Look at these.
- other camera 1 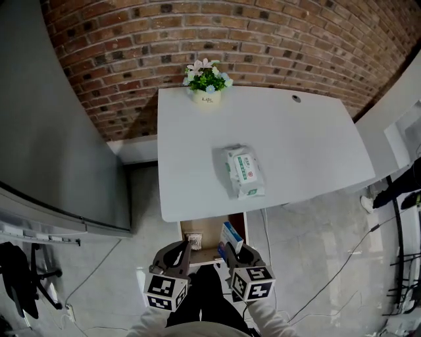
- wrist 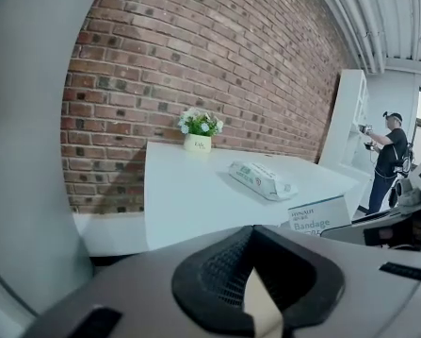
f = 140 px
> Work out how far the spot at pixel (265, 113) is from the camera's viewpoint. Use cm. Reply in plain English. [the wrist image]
The spot at pixel (265, 113) sits about 85.9 cm away.
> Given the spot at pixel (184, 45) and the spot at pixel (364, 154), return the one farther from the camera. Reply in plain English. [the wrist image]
That's the spot at pixel (364, 154).
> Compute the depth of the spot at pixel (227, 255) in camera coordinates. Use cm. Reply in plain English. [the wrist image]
Its depth is about 8.2 cm.
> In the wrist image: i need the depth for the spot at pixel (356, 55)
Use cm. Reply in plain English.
I'd estimate 105.1 cm.
